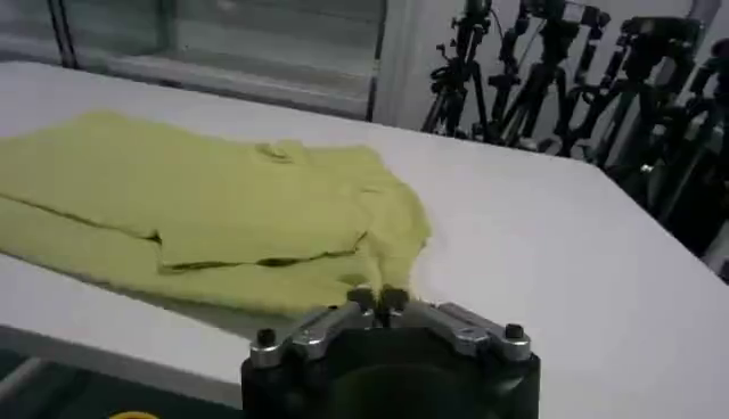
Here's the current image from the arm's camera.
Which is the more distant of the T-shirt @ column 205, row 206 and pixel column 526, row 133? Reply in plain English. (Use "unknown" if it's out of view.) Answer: Looks like pixel column 526, row 133.
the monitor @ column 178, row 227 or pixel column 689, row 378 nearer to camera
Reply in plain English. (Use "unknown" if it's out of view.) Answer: unknown
